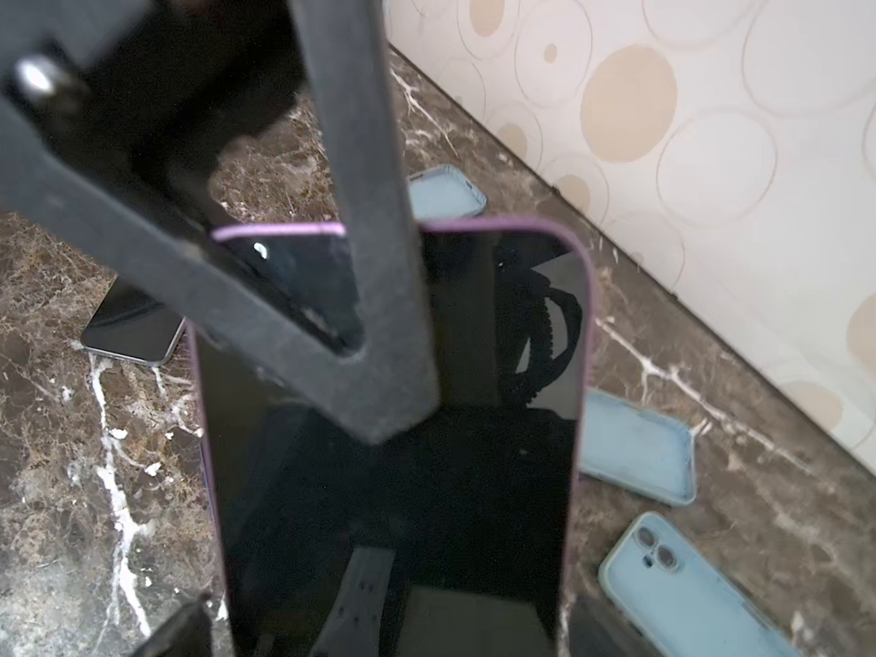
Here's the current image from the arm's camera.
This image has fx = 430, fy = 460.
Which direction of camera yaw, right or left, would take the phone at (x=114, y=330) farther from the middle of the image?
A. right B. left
A. right
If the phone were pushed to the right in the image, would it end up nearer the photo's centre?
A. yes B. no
A. yes
